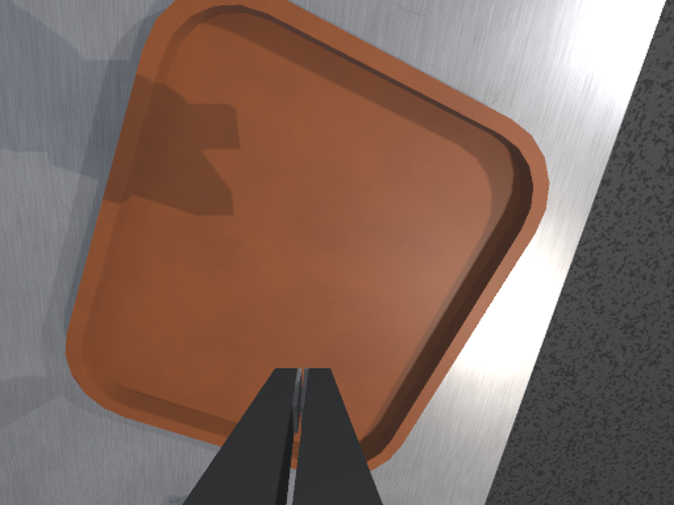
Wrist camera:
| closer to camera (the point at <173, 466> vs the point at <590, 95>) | The point at <590, 95> |
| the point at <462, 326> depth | 8.1 in |
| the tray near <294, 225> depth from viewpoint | 7.7 in |
